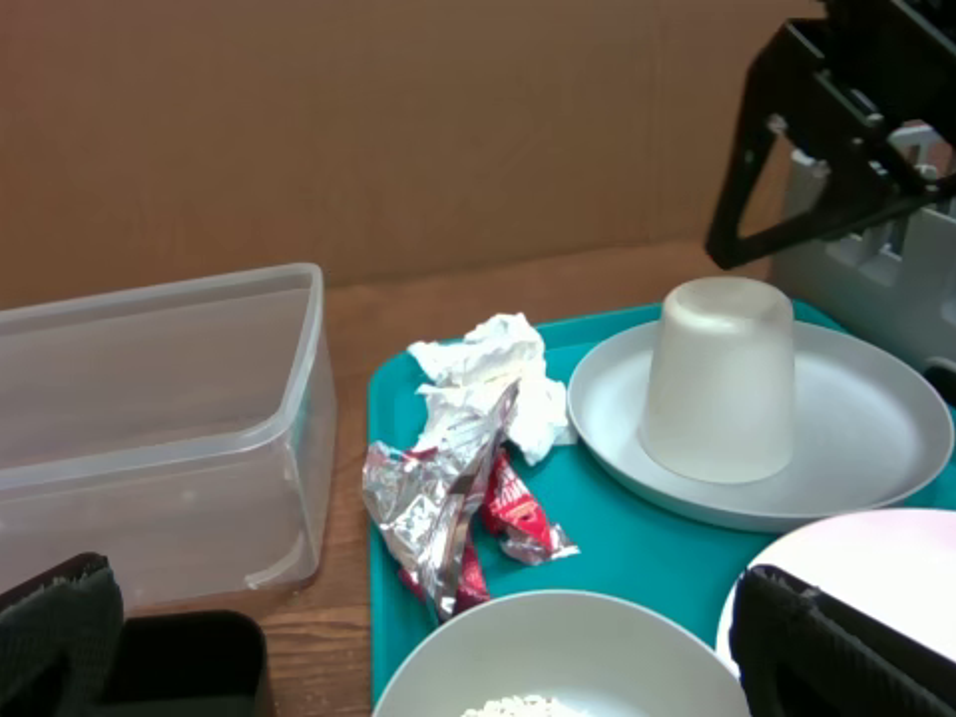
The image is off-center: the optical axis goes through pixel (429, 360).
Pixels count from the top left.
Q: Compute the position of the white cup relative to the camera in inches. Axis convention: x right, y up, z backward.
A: 5.4, -1.3, -12.1
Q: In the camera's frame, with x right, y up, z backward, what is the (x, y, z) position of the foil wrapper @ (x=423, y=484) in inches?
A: -0.1, -2.2, -11.5
